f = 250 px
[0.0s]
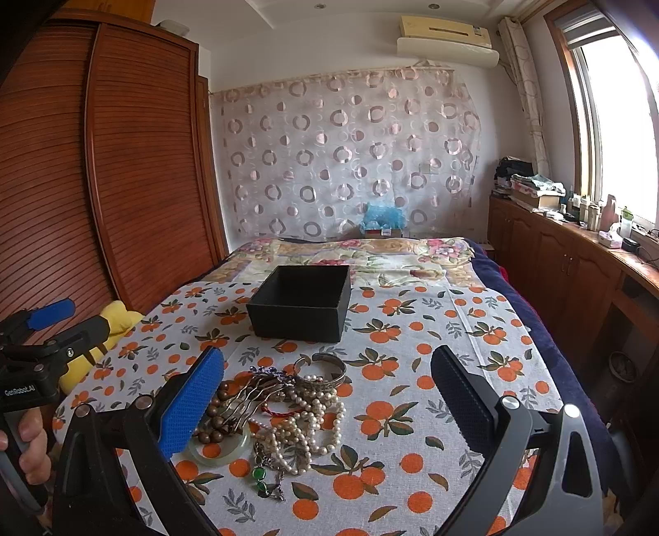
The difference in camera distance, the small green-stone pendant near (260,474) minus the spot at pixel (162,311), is -10.7 inches.
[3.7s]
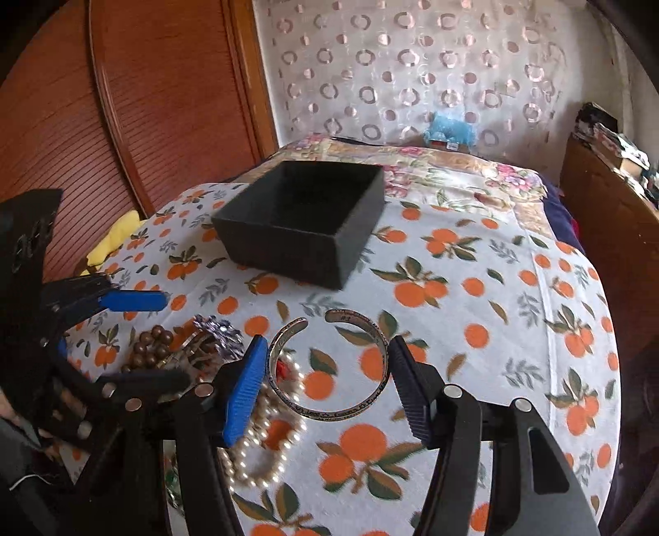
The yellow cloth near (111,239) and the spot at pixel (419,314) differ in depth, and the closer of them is the spot at pixel (419,314).
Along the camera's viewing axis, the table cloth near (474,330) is 6.5 inches out.
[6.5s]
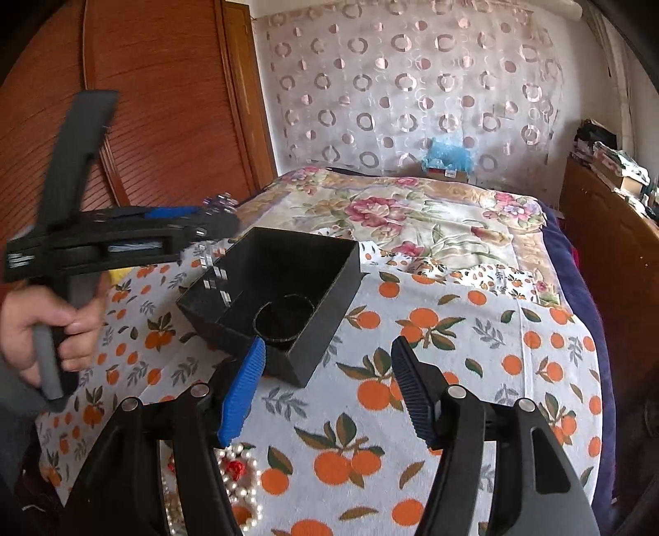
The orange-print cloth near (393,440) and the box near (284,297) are 6.7 inches apart.
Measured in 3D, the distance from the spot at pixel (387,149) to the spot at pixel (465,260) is 55.6 inches.
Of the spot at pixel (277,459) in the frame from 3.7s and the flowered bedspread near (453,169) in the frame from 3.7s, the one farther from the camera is the flowered bedspread near (453,169) in the frame from 3.7s.
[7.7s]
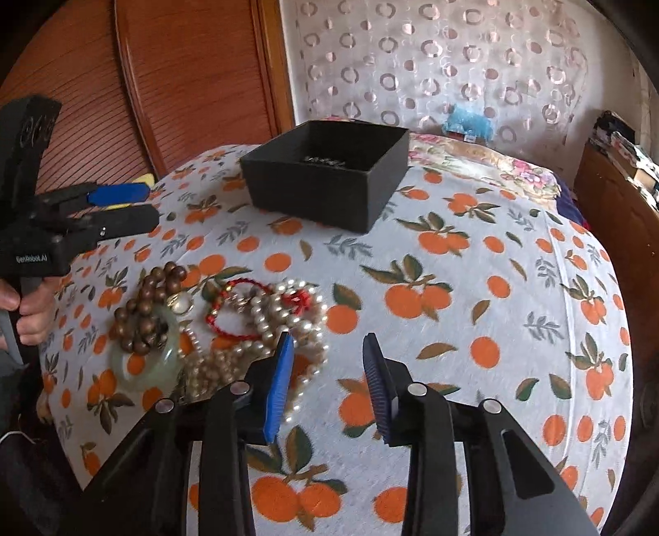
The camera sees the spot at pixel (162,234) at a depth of 9.6 inches.
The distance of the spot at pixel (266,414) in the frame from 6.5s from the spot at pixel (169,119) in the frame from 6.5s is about 43.0 inches.
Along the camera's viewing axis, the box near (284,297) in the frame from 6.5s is 10.2 inches out.
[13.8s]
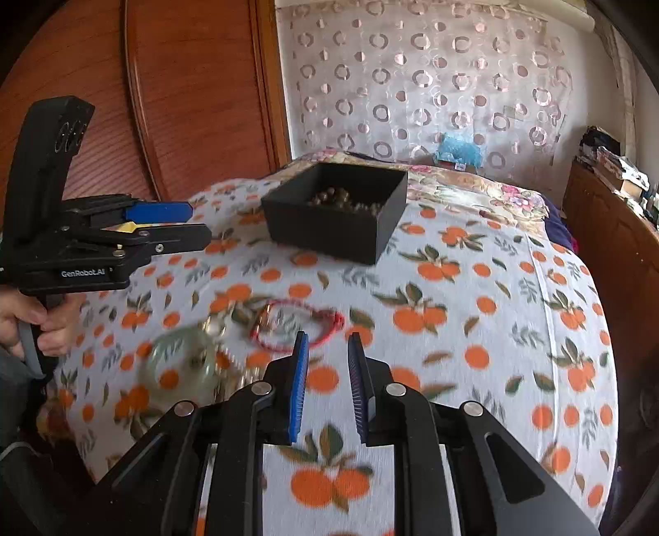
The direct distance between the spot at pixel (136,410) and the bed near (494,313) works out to 12.4 inches.
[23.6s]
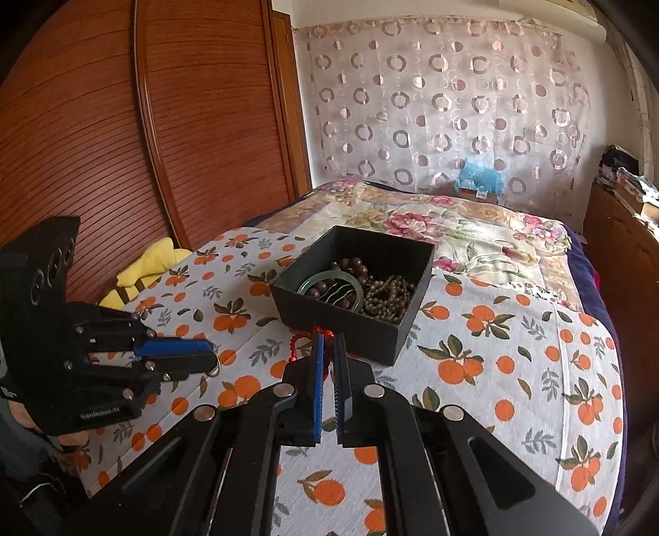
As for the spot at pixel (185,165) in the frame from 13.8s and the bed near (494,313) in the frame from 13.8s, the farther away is the spot at pixel (185,165) in the frame from 13.8s.
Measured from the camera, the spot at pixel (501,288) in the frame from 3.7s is 7.3 inches away.
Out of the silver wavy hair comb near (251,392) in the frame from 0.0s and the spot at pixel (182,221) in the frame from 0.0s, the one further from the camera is the spot at pixel (182,221) in the frame from 0.0s.
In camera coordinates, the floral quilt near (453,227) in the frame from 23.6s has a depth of 39.2 inches.
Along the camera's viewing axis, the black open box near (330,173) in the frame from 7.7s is 6.8 inches out.
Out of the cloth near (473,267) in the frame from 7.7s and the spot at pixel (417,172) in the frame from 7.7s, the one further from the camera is the spot at pixel (417,172) in the frame from 7.7s.
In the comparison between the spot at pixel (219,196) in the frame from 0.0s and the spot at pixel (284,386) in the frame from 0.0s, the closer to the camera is the spot at pixel (284,386) in the frame from 0.0s.
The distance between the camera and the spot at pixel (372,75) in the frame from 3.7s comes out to 56.1 inches.
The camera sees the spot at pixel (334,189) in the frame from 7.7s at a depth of 7.2 inches.
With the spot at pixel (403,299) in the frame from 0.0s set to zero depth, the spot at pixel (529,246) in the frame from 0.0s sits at 34.7 inches.
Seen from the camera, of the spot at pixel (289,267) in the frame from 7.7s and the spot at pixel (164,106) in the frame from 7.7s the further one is the spot at pixel (164,106) in the frame from 7.7s.
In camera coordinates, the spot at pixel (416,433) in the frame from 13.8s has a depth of 2.3 inches.
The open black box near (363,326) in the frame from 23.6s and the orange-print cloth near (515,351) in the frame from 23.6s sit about 6.4 inches from each other.
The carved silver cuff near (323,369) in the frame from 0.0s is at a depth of 11.5 inches.
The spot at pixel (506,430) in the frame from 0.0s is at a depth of 1.8 inches.
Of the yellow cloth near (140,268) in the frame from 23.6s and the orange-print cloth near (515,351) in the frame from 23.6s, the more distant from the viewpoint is the yellow cloth.
